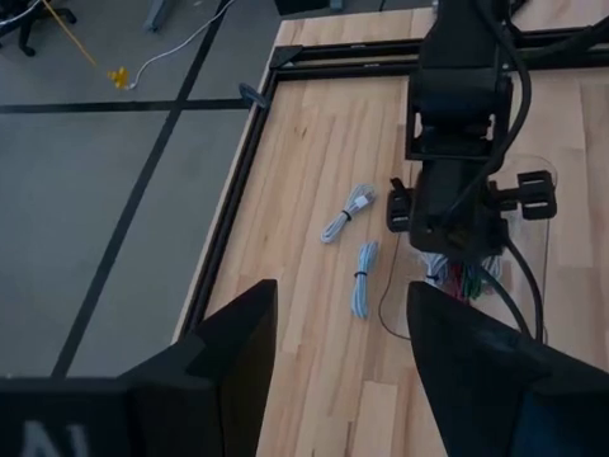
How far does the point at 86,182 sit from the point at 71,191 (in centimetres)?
9.1

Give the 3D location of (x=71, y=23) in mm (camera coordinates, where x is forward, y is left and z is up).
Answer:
(3027, 1704, 1501)

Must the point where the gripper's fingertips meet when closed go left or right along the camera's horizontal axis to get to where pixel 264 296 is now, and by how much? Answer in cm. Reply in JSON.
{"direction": "left", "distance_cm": 2.1}

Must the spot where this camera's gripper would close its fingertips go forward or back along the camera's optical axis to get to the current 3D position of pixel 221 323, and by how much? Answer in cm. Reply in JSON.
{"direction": "back", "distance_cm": 3.1}

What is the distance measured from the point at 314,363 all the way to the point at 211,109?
1.903 m

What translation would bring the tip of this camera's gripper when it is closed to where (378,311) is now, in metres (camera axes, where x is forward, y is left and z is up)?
(0.448, -0.089, -0.093)

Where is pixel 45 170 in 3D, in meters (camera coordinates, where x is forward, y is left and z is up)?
(2.292, 1.438, 0.320)

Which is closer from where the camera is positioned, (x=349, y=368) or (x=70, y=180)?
(x=349, y=368)

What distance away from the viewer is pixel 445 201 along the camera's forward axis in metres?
0.338

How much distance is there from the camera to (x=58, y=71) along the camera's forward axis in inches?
108.49

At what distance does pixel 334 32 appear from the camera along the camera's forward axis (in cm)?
85.7

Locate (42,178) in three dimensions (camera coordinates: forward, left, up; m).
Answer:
(2.259, 1.431, 0.274)

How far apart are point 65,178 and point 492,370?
2.527m

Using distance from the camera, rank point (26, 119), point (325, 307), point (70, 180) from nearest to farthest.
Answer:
point (325, 307), point (70, 180), point (26, 119)

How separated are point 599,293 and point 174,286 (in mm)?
1505

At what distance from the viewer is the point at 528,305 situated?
512mm

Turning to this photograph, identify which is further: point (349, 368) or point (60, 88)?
point (60, 88)

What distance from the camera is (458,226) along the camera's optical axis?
0.349m

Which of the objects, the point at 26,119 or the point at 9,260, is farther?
the point at 26,119

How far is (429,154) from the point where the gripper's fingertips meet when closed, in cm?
27.7

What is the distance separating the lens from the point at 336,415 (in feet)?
1.669

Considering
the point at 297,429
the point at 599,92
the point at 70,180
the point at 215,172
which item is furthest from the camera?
the point at 70,180

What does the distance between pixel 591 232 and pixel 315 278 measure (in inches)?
14.93

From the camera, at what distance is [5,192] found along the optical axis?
2.286m

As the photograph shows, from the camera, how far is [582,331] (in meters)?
0.482

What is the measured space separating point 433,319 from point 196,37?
2849mm

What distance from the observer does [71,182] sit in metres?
2.186
